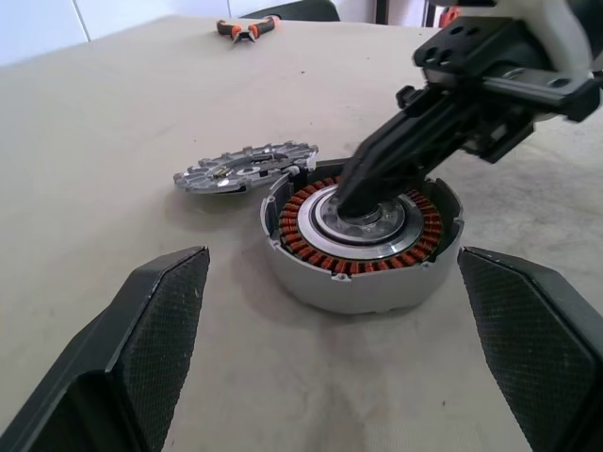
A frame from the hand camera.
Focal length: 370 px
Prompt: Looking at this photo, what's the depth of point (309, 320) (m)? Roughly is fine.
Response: Estimated at 0.17 m.

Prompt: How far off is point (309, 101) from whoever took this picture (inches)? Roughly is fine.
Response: About 14 in.

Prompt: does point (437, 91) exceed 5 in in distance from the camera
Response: Yep

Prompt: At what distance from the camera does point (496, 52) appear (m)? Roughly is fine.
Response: Somewhere near 0.14 m.

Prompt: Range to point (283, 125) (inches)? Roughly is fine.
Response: It's 12 in away.

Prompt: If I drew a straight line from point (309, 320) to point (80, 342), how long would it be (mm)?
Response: About 115 mm.

